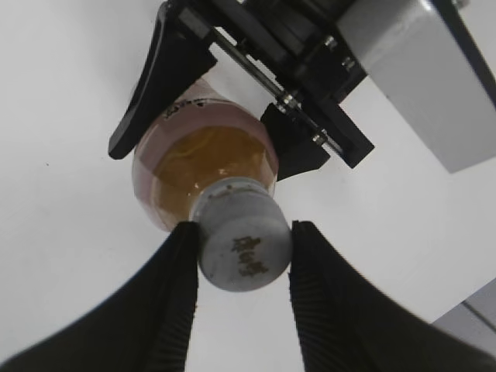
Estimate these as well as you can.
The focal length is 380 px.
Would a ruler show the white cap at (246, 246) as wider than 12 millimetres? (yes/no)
Yes.
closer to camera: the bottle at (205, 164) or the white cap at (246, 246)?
The white cap.
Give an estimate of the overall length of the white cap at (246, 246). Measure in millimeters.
~37 millimetres.
